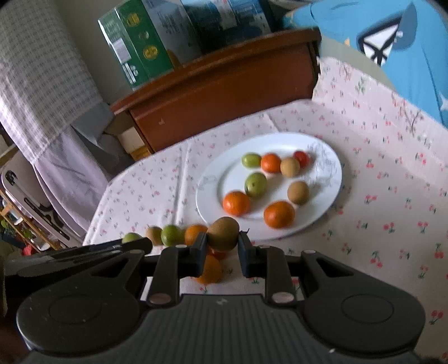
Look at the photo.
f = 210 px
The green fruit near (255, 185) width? 2.8 centimetres.
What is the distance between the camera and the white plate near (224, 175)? 32.2 centimetres.
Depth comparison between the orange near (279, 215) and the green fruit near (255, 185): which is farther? The green fruit.
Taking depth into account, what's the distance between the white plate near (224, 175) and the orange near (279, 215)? 14.2 centimetres.
